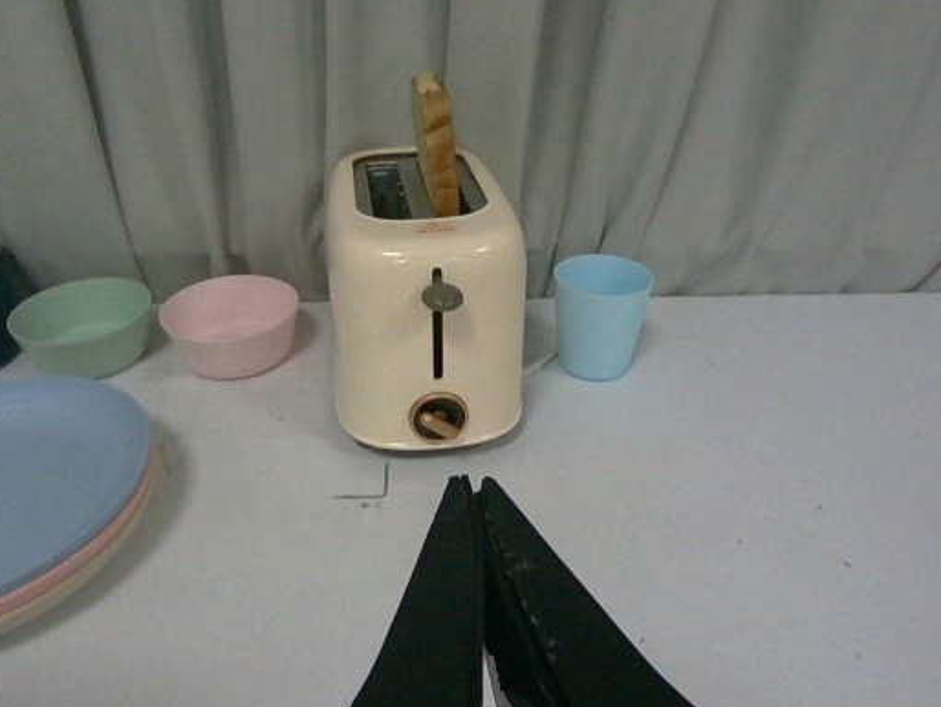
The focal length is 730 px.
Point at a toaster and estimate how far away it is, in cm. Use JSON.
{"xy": [425, 286], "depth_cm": 44.5}
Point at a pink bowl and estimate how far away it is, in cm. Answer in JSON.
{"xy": [209, 314], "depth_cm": 66.3}
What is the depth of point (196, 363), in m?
0.605
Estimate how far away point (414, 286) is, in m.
0.445
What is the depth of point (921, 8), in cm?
56.3
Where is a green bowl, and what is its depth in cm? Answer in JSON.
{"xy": [55, 323], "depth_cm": 66.0}
